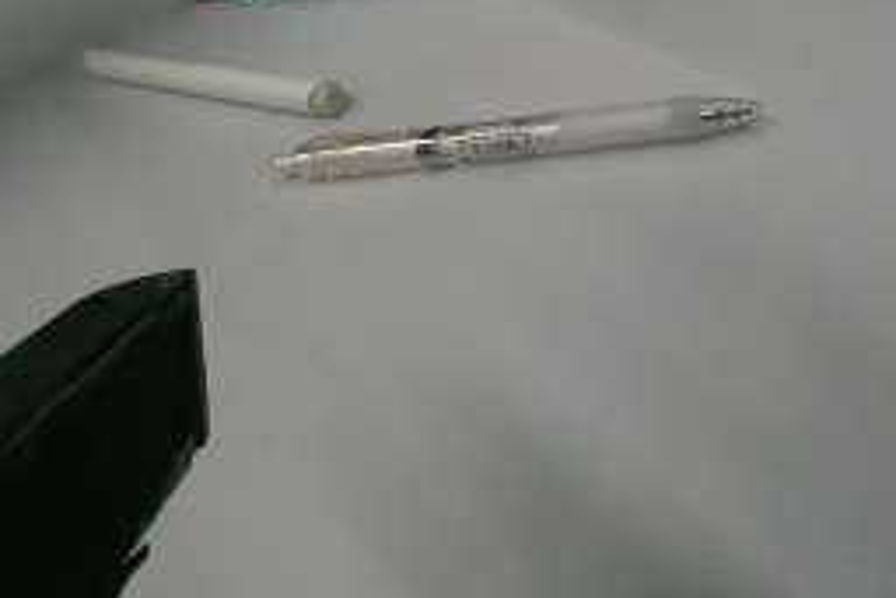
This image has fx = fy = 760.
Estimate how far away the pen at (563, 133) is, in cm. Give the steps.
Real size ≈ 14.6 cm
Edges: (274, 164), (761, 112)
Size in the image = √((761 - 274)² + (164 - 112)²) = 490 px
Depth = focal length × real size / size in the image = 760 × 14.6 / 490 = 22.6 cm
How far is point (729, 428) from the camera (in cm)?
15.4
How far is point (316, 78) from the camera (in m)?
0.277
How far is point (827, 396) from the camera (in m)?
0.152
